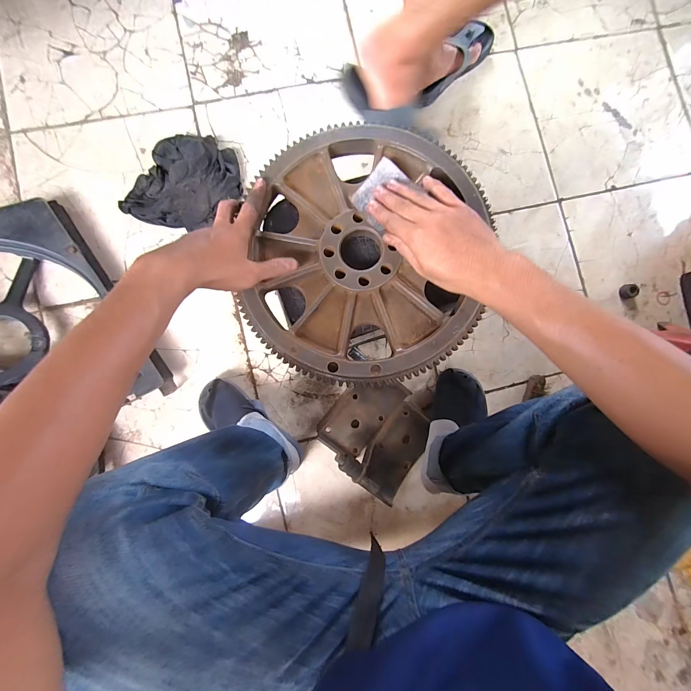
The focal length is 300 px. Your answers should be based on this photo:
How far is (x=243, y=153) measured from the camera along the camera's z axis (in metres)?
0.688

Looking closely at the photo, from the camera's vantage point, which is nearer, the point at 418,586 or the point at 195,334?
the point at 418,586

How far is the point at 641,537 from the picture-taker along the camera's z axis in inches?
10.21

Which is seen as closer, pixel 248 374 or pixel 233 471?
pixel 233 471

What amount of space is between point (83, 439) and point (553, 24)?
1.243m

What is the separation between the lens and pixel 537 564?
306 millimetres

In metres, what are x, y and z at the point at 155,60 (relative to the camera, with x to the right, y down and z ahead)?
(-0.435, -0.652, 0.689)

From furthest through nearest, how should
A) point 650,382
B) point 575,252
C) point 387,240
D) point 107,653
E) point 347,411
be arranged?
point 575,252
point 347,411
point 387,240
point 650,382
point 107,653

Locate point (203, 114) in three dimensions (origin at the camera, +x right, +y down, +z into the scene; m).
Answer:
(-0.328, -0.533, 0.695)

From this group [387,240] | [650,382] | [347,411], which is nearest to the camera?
[650,382]

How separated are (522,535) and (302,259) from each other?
39.9 centimetres

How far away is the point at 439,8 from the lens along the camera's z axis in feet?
1.438

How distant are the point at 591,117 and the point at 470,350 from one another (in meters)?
0.653

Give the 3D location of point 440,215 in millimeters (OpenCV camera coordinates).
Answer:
(95, -130, 301)

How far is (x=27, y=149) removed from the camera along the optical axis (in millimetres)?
659

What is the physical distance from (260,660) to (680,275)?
109.2 cm

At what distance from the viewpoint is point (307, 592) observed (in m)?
0.300

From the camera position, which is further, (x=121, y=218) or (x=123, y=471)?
(x=121, y=218)

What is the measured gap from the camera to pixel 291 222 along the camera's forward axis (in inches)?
15.28

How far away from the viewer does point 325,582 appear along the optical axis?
0.320 meters

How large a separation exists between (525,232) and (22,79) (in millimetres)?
1183

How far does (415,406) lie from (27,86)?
1.104 m

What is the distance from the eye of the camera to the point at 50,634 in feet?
0.513
